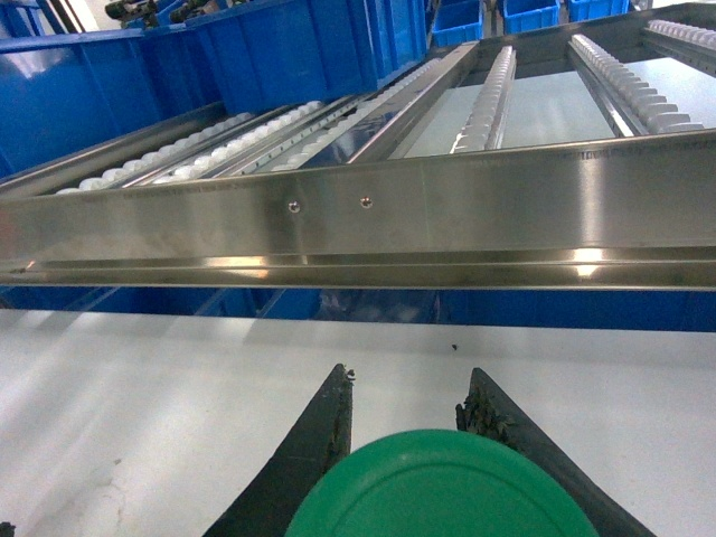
How far is the green button at column 441, row 487 from me, looking through this camera? Round it.
=> The depth is 6 cm.
Straight-line distance, the surface at column 663, row 147 to the green button at column 441, row 487? Round it.
=> I'd say 24 cm.
What's the depth of the surface at column 160, row 243 in this frame? Round it.
=> Around 39 cm.
depth of the surface at column 663, row 147
Round it.
=> The depth is 23 cm.
does the camera sit more than 150 cm from the surface at column 531, row 38
(yes/no)
=> No
Guess how far the surface at column 534, row 246 is from the lens. Round it.
=> 29 cm, roughly.
Okay, how far behind the surface at column 336, row 459 does the surface at column 68, row 173 sit? Round it.
=> 53 cm.
